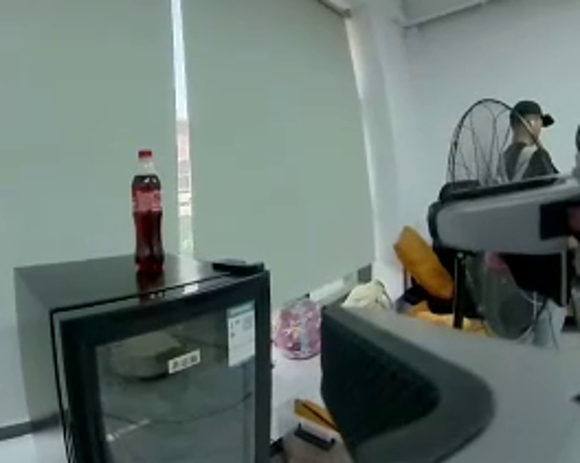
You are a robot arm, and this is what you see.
(1) How far is the point at (161,284) from where the picture was taken?
Solution: 1.7 ft
(2) which is deeper the point at (284,402) or the point at (277,275)
Solution: the point at (277,275)
(3) What's the 3D distance the point at (198,380) to the point at (271,49)?
Solution: 5.2 ft
(4) What's the camera's distance to the point at (271,49)?
Solution: 5.2 ft
(5) Compute the depth of the point at (198,380) in camera coordinates.
Solution: 1.6 ft
(6) what is distance of the point at (75,132) to the camera
Solution: 2.7 ft
(7) Camera-to-point at (427,141) range?
Solution: 10.6 ft
(8) Next, the distance between the point at (161,284) and the point at (427,141).
Solution: 10.6 ft
